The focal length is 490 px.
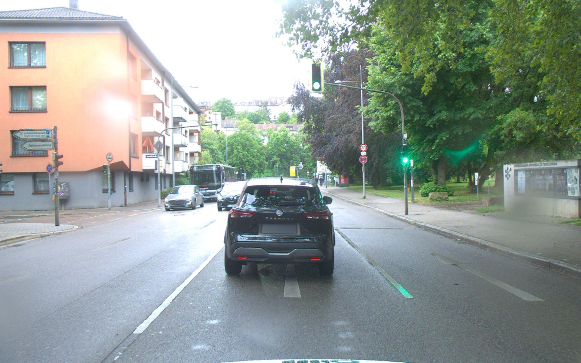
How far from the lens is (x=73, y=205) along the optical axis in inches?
1280

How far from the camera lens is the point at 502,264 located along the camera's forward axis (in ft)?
30.9

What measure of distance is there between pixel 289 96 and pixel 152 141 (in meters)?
24.8

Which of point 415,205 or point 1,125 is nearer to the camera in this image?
point 415,205

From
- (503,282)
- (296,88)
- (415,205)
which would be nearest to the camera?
(503,282)

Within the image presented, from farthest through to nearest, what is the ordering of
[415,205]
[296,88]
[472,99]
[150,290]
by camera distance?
[296,88]
[472,99]
[415,205]
[150,290]

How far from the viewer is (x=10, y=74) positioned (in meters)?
32.0

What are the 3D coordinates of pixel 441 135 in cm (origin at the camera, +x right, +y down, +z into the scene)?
(958, -265, 3198)

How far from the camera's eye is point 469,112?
30.7 meters

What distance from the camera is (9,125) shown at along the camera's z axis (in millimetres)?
32001

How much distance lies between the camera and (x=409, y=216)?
21076 mm

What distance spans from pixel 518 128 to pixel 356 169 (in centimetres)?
3923

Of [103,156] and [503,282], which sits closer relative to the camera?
[503,282]

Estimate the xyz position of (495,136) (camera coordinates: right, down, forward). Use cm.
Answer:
(1272, -254, 3107)

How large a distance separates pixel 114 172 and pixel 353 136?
2090 cm

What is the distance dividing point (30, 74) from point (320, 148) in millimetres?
37352

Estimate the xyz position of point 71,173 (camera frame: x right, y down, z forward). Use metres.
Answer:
(-14.90, -0.30, 32.49)

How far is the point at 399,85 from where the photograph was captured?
101 feet

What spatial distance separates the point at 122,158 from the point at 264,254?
27606 millimetres

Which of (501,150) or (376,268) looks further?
(501,150)

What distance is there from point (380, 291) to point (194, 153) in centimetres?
6365

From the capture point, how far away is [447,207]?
25222 millimetres

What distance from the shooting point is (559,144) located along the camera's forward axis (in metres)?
36.9
